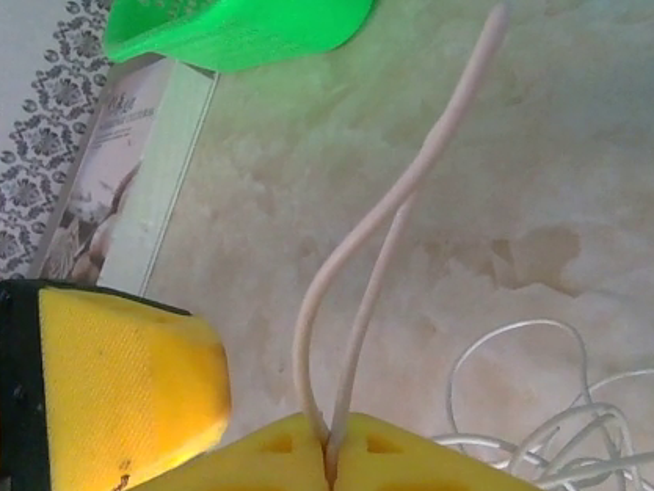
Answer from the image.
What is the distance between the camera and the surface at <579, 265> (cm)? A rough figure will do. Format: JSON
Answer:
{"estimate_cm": 23}
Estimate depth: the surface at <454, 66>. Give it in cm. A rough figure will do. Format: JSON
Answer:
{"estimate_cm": 31}
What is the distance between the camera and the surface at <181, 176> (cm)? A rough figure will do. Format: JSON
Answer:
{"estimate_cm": 52}
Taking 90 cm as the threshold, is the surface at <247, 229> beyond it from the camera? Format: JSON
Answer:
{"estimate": false}
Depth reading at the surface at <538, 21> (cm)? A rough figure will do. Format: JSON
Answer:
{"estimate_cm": 28}
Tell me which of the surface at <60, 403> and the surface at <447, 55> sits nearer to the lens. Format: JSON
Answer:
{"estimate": "surface at <60, 403>"}
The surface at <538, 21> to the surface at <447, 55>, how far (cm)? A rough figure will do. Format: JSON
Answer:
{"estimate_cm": 5}
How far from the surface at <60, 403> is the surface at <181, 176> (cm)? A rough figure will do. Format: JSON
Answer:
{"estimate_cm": 39}
